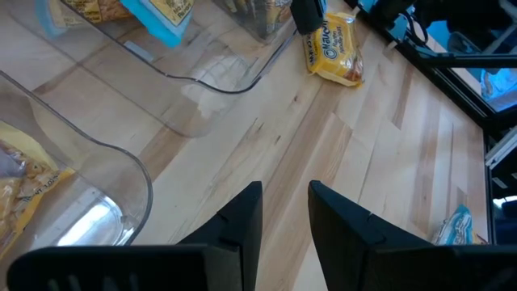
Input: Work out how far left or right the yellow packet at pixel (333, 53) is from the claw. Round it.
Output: 10 centimeters right.
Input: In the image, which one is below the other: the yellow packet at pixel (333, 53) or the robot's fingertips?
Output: The robot's fingertips.
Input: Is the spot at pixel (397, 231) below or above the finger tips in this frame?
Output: Below.
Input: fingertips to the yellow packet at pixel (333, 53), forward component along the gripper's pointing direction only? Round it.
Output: 32 centimeters.
